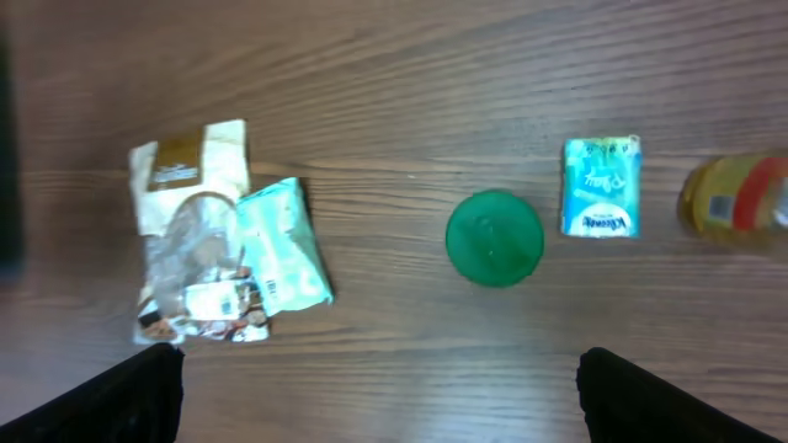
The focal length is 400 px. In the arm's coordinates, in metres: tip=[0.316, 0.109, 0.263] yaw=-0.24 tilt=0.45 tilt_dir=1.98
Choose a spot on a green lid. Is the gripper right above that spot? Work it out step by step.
Green lid: at (494, 229)
Going straight down, the gripper lands at: (467, 252)
Offset right in the picture ≈ 0.018 m
Offset up in the picture ≈ 0.016 m
Picture right, in the arm's axes = (cos(yaw), sin(yaw)) = (cos(-0.24), sin(-0.24)) = (0.971, -0.238)
Picture up, in the arm's axes = (-sin(yaw), cos(yaw)) = (0.238, 0.971)
Move = offset right · picture right + offset up · picture up = 0.018 · (0.971, -0.238) + 0.016 · (0.238, 0.971) = (0.021, 0.011) m
Target = tip + move = (0.316, 0.109) + (0.021, 0.011) = (0.337, 0.120) m
Distance to move = √(0.021² + 0.011²) = 0.024 m
Lined up (within 0.02 m)? 0.024 ≥ 0.02, so no
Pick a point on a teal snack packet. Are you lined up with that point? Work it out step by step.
Teal snack packet: at (603, 160)
Going straight down, the gripper lands at: (467, 252)
Offset right in the picture ≈ 0.092 m
Offset up in the picture ≈ 0.064 m
Picture right, in the arm's axes = (cos(yaw), sin(yaw)) = (cos(-0.24), sin(-0.24)) = (0.971, -0.238)
Picture up, in the arm's axes = (-sin(yaw), cos(yaw)) = (0.238, 0.971)
Move = offset right · picture right + offset up · picture up = 0.092 · (0.971, -0.238) + 0.064 · (0.238, 0.971) = (0.105, 0.040) m
Target = tip + move = (0.316, 0.109) + (0.105, 0.040) = (0.421, 0.149) m
Distance to move = √(0.105² + 0.040²) = 0.112 m
Lined up (within 0.02 m)? 0.112 ≥ 0.02, so no
